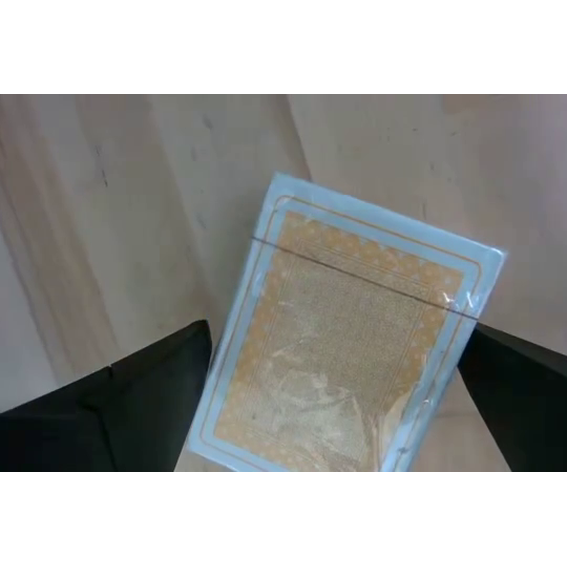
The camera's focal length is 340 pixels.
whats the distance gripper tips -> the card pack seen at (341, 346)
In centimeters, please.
2.2 centimetres
